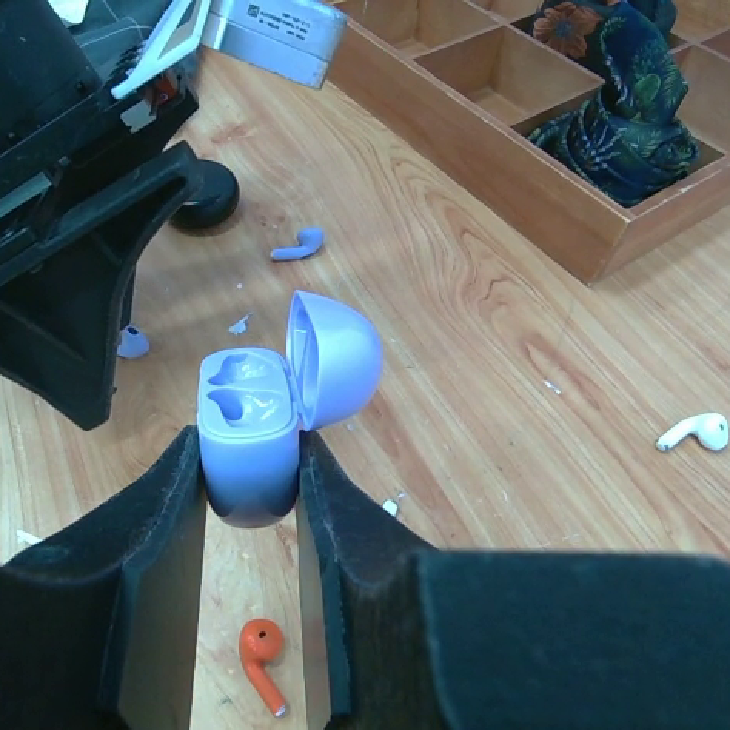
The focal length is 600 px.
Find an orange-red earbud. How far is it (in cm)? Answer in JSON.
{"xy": [262, 639], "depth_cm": 22.0}
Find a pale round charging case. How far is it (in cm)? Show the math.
Position in the image: (262, 396)
Endpoints: (206, 489), (341, 304)
Apparent size = sqrt((341 - 206)^2 + (489 - 304)^2) = 229 px
Real size ≈ 4.7 cm
Distance = focal length * real size / apparent size = 600 * 4.7 / 229 = 12.3 cm
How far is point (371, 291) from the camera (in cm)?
33.0
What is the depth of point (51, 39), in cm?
19.1
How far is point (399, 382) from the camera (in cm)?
29.6
